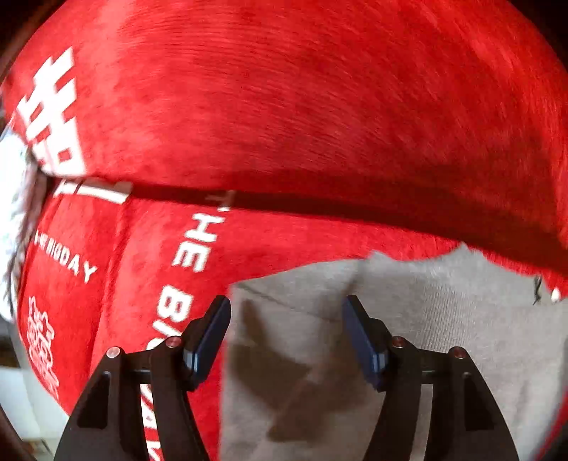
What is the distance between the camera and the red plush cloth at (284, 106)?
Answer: 10.2 centimeters
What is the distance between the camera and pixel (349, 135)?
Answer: 10.6 centimeters
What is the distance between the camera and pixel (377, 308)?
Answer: 15.9 centimeters
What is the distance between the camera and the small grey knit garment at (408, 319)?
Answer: 15.2 centimeters
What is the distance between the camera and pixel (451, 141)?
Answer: 8.1 centimeters
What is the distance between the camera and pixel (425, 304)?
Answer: 15.4 centimeters
